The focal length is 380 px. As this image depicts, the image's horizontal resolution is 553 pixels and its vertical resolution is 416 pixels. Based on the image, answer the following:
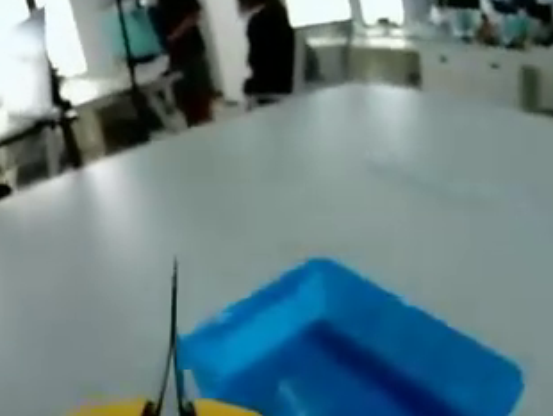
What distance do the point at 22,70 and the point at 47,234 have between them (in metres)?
0.56

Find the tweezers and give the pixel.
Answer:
(175, 316)

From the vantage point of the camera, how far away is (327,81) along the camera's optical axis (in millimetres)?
1775

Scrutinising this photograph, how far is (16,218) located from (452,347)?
23.59 inches

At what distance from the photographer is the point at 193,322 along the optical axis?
0.29m

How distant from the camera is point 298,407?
8.46 inches

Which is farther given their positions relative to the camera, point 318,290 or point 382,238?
point 382,238

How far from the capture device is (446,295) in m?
0.30

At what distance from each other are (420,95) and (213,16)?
3.21 meters

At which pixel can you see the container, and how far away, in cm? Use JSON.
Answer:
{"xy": [305, 347], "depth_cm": 25.9}

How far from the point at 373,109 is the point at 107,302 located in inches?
28.94

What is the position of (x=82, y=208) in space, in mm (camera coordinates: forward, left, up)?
(509, 285, 0)

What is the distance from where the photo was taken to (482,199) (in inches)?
17.28

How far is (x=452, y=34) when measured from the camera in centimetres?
413.6

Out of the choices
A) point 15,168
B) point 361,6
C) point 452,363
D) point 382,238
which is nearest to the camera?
point 452,363

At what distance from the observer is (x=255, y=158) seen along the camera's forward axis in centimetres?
62.4

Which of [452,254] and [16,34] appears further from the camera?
[16,34]

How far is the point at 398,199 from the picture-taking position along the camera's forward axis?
456mm

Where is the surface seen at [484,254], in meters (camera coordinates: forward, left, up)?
(0.341, -0.215, -0.044)
